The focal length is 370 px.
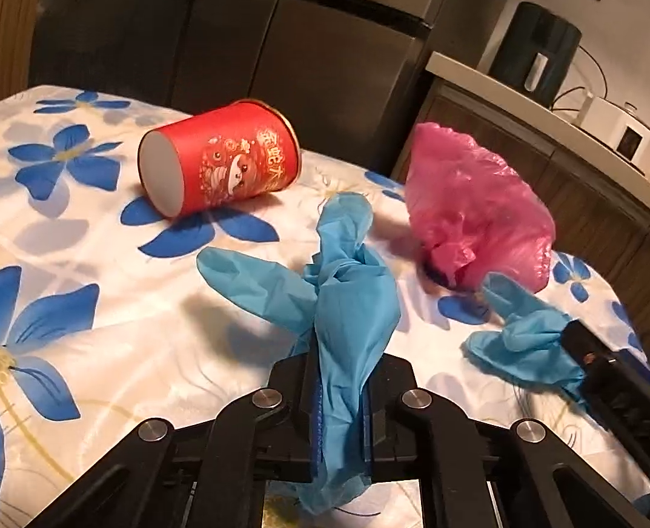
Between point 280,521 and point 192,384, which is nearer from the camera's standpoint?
point 280,521

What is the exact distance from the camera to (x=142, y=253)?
173 mm

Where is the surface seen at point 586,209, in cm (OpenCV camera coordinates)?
(57.3, -11.1, 65.7)

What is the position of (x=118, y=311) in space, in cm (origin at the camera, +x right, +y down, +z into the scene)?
(-8.9, 2.2, 14.1)

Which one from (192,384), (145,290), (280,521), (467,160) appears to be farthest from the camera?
(467,160)

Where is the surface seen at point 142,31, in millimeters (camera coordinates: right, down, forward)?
(-564, -686, 850)

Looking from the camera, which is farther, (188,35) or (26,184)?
(188,35)

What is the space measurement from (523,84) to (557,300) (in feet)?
2.63

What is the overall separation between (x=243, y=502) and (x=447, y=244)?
20.1 cm

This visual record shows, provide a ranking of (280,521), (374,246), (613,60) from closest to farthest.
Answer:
(280,521) < (374,246) < (613,60)

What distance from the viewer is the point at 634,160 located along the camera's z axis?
0.71 meters

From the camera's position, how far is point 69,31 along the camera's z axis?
0.65 meters

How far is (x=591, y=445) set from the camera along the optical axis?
0.16 m

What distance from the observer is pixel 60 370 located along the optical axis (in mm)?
108

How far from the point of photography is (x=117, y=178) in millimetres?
212

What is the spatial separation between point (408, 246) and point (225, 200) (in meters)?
0.13

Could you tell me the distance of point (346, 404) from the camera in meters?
0.08

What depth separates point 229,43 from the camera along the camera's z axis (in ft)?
2.70

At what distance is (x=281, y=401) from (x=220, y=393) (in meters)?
0.07

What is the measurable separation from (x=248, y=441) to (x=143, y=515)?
1.03 inches

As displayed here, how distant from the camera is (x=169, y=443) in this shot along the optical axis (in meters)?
0.06

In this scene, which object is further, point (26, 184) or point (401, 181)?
point (401, 181)

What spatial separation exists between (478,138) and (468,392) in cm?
71.0
